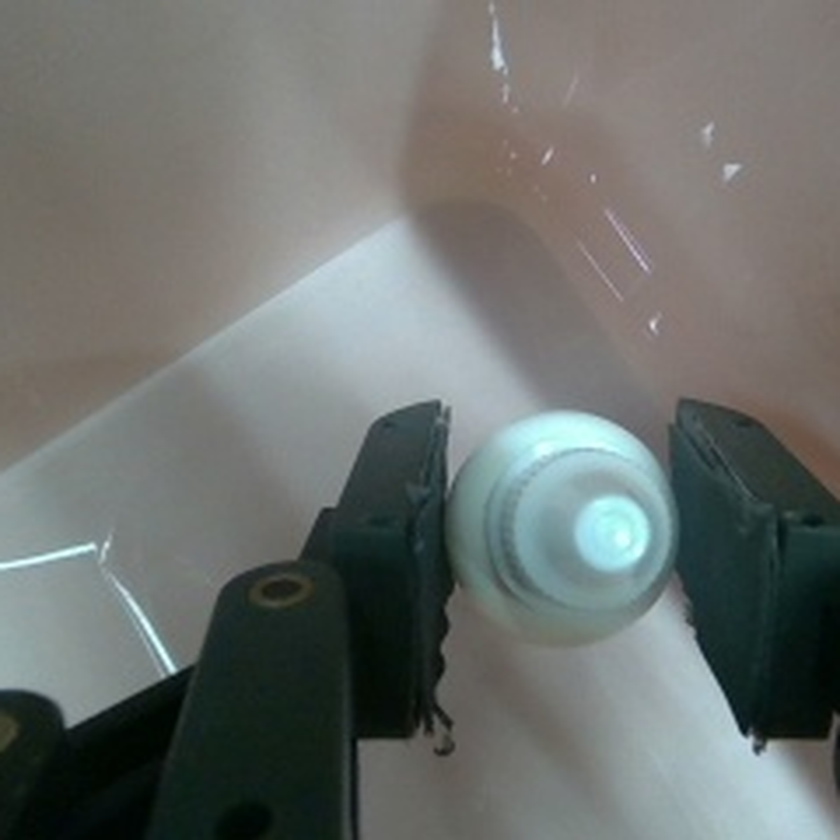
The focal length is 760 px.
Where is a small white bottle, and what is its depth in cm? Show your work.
Location: (561, 512)
Opposite edges: (561, 414), (561, 642)
Apparent size = 642 - 414 = 228 px
Actual size: about 2.5 cm
Distance = focal length * actual size / apparent size = 760 * 2.5 / 228 = 8.3 cm
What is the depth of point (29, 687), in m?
0.14
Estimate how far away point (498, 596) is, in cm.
8.2
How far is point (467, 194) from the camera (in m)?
0.15
